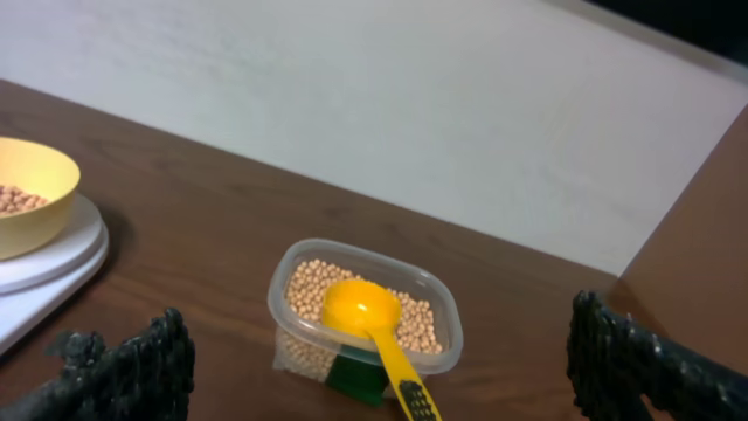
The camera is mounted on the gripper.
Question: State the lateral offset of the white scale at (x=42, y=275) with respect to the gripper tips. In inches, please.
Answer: 9 in to the left

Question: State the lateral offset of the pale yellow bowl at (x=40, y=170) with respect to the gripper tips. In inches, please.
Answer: 11 in to the left

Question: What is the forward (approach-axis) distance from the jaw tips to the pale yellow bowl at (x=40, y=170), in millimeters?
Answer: 231 mm

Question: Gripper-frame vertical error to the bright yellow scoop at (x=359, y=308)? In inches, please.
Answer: 5 in down

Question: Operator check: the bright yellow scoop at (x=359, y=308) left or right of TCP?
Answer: left

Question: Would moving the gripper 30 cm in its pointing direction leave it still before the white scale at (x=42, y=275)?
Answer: no

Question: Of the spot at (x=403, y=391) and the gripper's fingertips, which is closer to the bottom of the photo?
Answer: the spot at (x=403, y=391)

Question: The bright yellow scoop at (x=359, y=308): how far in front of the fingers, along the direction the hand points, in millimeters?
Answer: 185 mm

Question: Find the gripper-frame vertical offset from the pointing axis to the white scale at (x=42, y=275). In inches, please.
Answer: 3 in down

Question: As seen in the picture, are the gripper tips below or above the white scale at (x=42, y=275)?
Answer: below

